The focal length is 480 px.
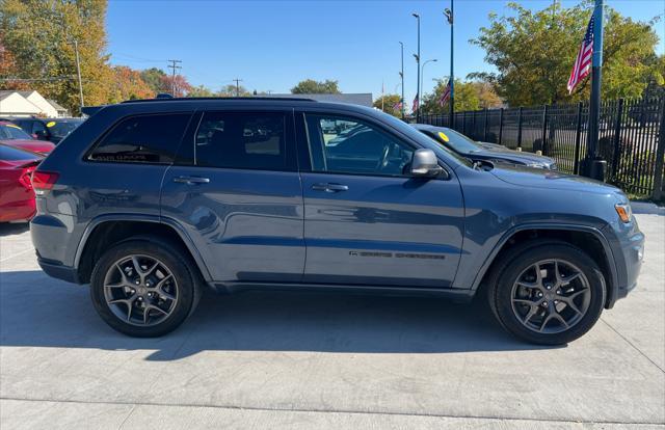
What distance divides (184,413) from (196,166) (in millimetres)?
1772

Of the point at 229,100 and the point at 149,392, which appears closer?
the point at 149,392

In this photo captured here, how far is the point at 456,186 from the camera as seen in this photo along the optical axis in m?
3.49

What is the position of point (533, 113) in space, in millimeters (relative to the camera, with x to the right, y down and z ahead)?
(6410, -3230, 15164)

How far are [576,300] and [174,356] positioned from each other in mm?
3077

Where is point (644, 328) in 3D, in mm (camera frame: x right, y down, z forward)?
(2636, 961, 4016)

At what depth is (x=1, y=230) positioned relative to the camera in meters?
7.68

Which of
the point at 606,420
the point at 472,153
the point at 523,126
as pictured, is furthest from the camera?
the point at 523,126

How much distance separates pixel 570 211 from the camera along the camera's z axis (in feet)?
11.3

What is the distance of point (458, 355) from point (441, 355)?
132mm

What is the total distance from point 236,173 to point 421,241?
4.86 feet

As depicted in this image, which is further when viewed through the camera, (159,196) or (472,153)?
(472,153)

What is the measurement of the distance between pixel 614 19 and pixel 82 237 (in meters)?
23.3

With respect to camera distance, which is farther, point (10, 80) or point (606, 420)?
point (10, 80)

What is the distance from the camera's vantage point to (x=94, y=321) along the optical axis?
13.8ft

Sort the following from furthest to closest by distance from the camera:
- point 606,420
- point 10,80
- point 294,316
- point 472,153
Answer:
point 10,80 > point 472,153 > point 294,316 > point 606,420

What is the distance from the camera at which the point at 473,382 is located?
3.19 meters

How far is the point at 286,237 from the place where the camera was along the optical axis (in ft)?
11.8

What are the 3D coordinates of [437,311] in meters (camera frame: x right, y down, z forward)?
(0.97, 0.88, 4.36)

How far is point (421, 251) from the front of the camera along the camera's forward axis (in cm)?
353

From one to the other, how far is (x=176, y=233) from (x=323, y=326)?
144cm

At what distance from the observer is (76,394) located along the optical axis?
10.1 ft

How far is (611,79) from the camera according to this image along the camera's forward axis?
1922 cm
